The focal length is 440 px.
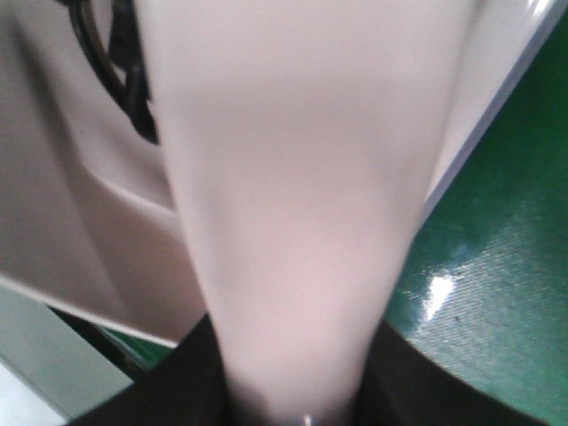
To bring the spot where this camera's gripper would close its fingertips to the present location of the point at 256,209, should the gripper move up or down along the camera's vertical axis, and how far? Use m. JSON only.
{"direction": "up", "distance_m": 0.028}

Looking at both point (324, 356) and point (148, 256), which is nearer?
point (324, 356)

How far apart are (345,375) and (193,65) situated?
0.06m

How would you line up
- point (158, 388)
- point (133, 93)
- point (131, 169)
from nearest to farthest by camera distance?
point (158, 388)
point (133, 93)
point (131, 169)

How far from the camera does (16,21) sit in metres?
0.14

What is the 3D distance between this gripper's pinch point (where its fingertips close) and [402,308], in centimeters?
7.4

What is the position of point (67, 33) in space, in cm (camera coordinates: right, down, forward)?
(-7.2, -5.5, 14.8)

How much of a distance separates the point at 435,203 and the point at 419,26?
0.324ft

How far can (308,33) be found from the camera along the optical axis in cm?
6.4

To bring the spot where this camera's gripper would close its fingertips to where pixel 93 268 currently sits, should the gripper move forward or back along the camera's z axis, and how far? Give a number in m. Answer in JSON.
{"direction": "forward", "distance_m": 0.032}

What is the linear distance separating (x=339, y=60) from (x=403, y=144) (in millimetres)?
18

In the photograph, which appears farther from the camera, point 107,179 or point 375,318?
point 107,179

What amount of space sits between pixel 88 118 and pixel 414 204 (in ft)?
0.42

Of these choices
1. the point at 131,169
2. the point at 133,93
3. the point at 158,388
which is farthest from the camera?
the point at 131,169

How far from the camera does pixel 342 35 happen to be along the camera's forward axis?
0.213ft

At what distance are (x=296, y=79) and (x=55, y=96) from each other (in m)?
0.12

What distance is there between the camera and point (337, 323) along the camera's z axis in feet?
0.29

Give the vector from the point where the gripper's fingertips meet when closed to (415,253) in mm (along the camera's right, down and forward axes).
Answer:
(49, -9, 45)

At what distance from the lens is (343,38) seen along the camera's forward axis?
6.5 centimetres

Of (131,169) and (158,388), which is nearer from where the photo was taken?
(158,388)

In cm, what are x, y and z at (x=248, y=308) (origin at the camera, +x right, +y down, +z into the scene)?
(-0.8, 2.4, 9.7)

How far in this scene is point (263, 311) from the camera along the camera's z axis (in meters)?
0.09

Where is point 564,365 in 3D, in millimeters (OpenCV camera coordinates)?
(103, 62, 162)

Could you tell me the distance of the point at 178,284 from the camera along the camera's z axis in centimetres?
18.0

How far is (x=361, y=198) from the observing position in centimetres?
7.3

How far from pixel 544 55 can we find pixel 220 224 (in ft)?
0.36

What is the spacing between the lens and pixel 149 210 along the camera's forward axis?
175 millimetres
